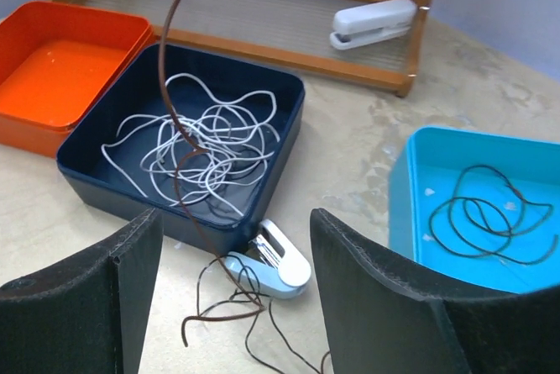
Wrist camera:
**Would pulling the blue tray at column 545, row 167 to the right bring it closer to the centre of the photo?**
no

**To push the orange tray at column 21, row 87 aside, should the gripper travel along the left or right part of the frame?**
left

